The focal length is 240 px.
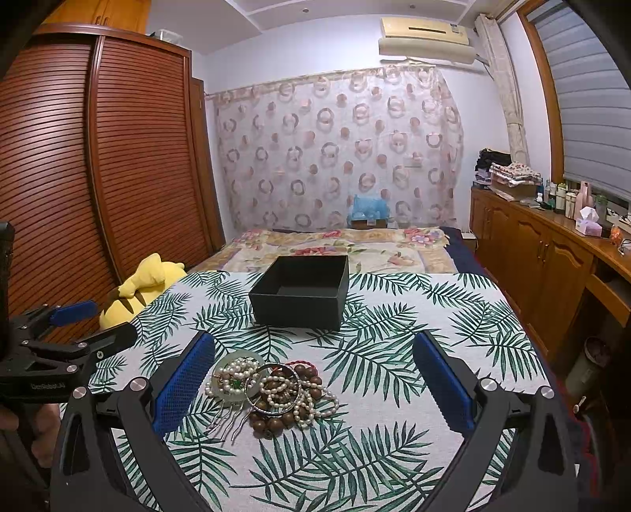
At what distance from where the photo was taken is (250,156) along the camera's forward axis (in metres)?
2.122

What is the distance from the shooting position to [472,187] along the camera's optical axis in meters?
1.796

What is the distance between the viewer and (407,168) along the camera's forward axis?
190.1cm

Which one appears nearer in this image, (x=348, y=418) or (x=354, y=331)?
(x=348, y=418)

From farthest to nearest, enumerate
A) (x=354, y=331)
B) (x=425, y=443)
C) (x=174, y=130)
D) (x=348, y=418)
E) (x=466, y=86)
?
(x=466, y=86), (x=174, y=130), (x=354, y=331), (x=348, y=418), (x=425, y=443)

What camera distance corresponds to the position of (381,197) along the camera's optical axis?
81.56 inches

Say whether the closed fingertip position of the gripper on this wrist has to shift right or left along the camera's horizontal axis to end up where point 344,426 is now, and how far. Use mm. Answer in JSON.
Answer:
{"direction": "right", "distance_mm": 28}

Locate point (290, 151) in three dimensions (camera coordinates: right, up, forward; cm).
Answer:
(-21.8, 103.9, 204.3)

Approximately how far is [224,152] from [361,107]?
1387mm

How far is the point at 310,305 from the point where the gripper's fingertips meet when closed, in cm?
19.0

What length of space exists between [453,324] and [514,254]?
1.437 metres

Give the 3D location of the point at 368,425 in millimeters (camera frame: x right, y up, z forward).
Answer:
(53, -156, 195)

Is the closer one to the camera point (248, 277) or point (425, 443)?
point (425, 443)

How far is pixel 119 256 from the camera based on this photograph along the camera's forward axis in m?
0.801

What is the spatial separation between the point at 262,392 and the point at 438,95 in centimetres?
236.8

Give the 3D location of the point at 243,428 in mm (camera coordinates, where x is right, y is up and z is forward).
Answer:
(-73, -169, 203)

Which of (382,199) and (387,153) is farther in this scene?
(382,199)

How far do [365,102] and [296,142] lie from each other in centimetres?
72.7

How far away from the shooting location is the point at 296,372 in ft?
0.790

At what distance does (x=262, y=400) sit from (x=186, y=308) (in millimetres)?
280

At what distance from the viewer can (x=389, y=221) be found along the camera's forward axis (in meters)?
2.119

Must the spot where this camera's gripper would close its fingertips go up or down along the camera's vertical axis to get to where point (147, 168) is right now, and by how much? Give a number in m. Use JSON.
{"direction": "up", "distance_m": 0.516}

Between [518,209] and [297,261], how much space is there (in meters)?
1.534

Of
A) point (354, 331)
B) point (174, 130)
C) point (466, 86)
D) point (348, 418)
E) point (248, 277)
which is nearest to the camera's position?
point (348, 418)

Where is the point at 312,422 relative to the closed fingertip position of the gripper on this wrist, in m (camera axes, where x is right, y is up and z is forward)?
(-0.003, -0.121, 0.078)

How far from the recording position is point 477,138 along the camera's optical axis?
62.79 inches

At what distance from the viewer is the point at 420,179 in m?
1.896
